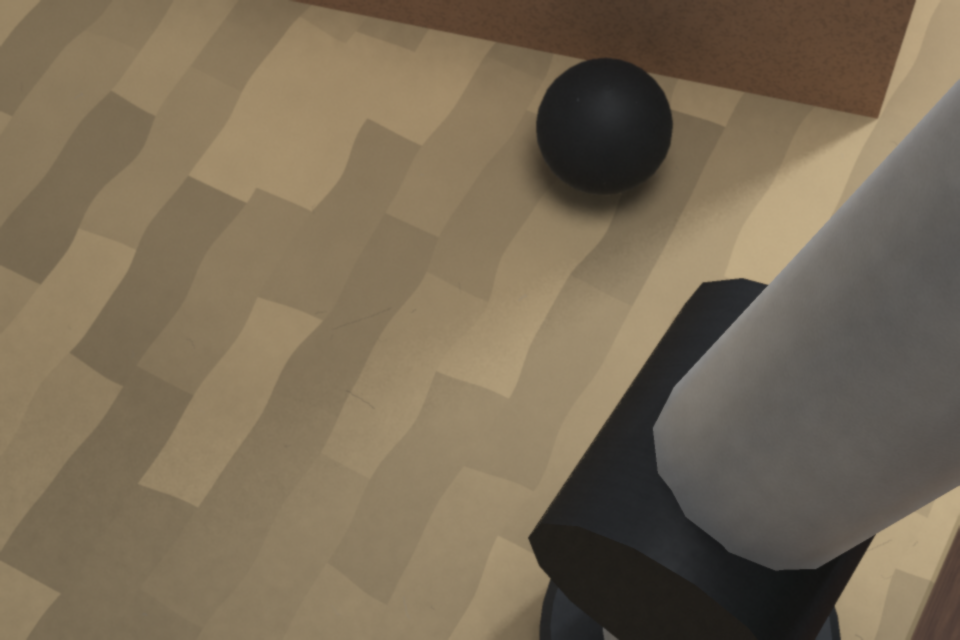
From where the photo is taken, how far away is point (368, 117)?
78.8cm

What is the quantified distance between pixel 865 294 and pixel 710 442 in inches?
4.07

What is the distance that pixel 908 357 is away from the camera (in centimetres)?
33.9

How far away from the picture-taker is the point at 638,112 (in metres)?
0.723

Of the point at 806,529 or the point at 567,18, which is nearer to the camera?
the point at 806,529

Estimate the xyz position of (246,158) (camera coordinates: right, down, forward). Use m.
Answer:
(-0.102, -0.071, 0.780)

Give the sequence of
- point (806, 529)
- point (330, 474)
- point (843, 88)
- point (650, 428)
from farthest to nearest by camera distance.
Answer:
point (843, 88), point (330, 474), point (650, 428), point (806, 529)

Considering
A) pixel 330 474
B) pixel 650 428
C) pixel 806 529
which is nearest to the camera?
pixel 806 529

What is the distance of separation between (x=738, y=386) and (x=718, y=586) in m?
0.073

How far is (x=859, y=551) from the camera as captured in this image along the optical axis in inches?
19.77

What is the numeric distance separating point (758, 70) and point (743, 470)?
381mm

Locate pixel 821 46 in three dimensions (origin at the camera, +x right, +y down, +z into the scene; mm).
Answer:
(144, -115, 748)

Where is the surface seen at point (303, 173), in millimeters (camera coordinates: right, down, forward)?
(-77, -64, 776)

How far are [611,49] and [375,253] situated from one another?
0.463ft

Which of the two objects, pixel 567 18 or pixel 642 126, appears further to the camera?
pixel 567 18

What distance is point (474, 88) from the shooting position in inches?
31.27

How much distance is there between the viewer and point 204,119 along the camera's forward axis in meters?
0.790

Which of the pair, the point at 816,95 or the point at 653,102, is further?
the point at 816,95

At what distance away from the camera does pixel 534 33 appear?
792 millimetres

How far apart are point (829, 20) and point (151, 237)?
300 millimetres

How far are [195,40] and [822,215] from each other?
292mm

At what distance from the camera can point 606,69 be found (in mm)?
730

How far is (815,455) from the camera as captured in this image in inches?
15.54
